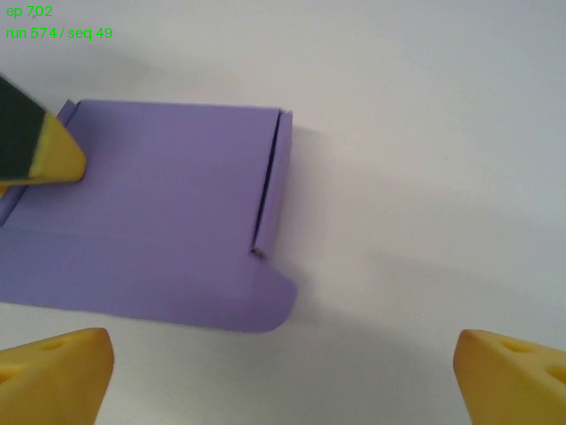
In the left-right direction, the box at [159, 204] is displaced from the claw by 3 in left.
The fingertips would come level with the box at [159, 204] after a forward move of 4 in.
